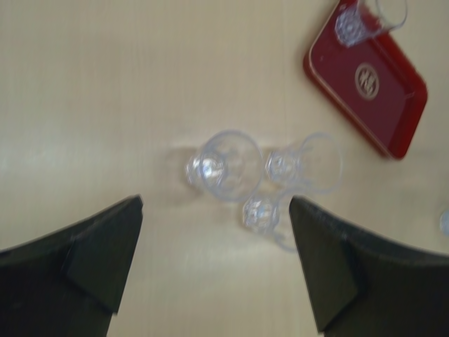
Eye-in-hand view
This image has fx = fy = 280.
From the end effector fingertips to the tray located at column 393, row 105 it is 43.9 centimeters.
